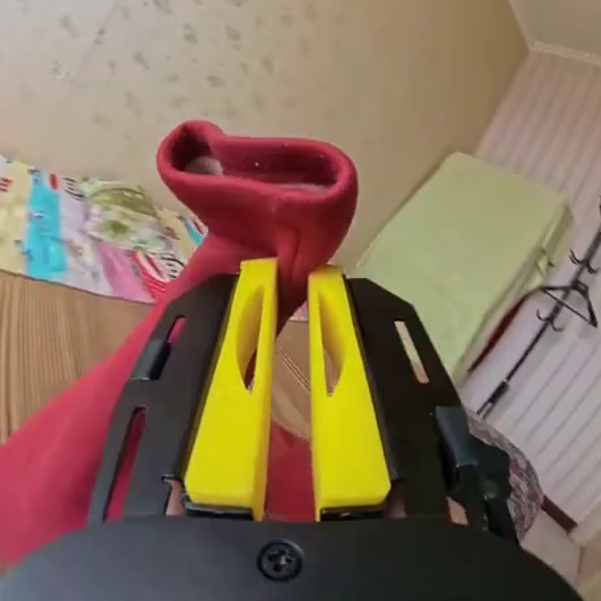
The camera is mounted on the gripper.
the point at <290, 409> compared to the point at <551, 381>, nearer ... The point at <290, 409>.
the point at <409, 169> camera depth ... 2.61 m.
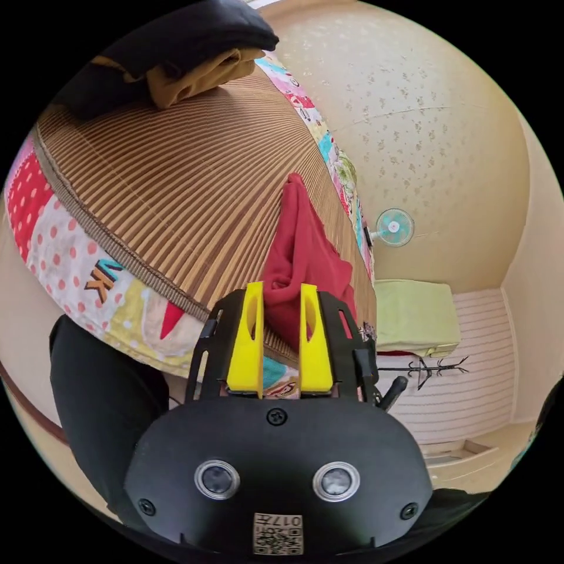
the point at <165, 208> compared to the point at <383, 185>, nearer ... The point at <165, 208>.
the point at <425, 239> camera depth ... 1.64 m.
